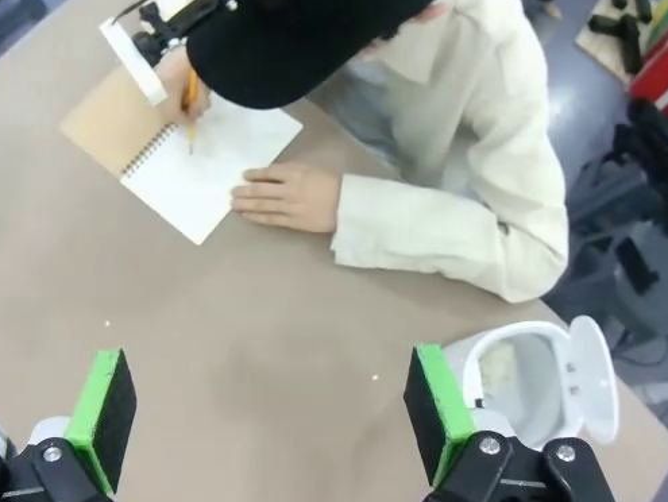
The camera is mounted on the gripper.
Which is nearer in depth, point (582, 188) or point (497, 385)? point (497, 385)
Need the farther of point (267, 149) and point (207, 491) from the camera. point (267, 149)
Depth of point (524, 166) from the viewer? 51.8 centimetres
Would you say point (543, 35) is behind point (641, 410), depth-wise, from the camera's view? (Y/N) Y
